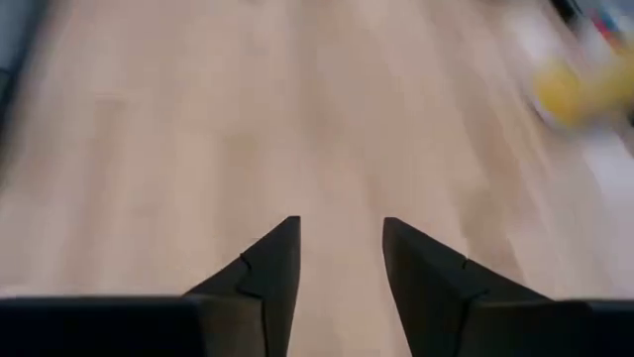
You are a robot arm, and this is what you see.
Q1. What distance is the jar at x=574, y=89 from the camera at? (Unit: centimeters)
A1. 36.1 centimeters

Q2. Which sits further from the lens, the spot at pixel x=148, y=169 or the spot at pixel x=278, y=292?
A2. The spot at pixel x=148, y=169

Q3. Find the real distance, not the image one, between the jar at x=574, y=89 and the spot at pixel x=148, y=169. (Unit: centimeters)
A3. 46.3 centimeters

Q4. Depth to the spot at pixel x=354, y=195, please. (Unit: centimeters)
A4. 32.0 centimeters

Q5. i need the depth for the spot at pixel x=467, y=59
(Unit: centimeters)
A5. 43.6 centimeters

Q6. Is the distance from the camera to the spot at pixel x=96, y=224 smaller than the distance from the camera to the spot at pixel x=90, y=106? True or false?
A6. True

Q7. Estimate the real-world distance between the spot at pixel x=90, y=106 and the spot at pixel x=278, y=292. (Unit: centimeters)
A7. 34.9 centimeters

Q8. How far away from the viewer does the spot at pixel x=36, y=149 sit? (Unit: centimeters)
A8. 29.4 centimeters

